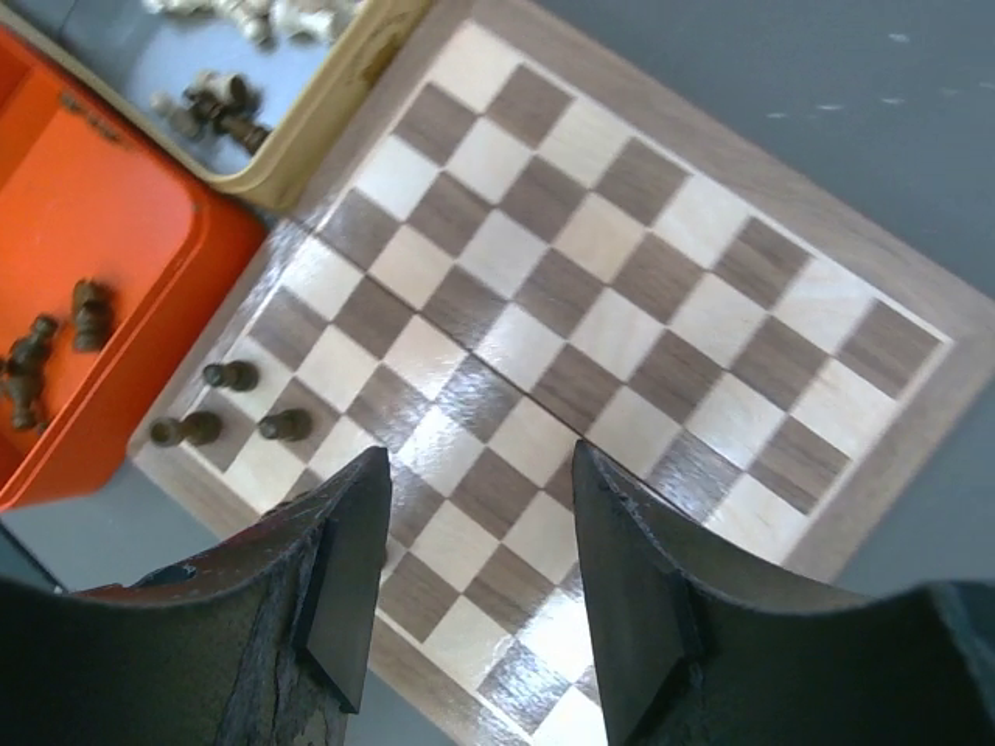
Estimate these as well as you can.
How far is the board located at <622, 310> from where the fingertips are?
A: 55.8 cm
B: 27.6 cm
C: 6.7 cm
D: 13.6 cm
D
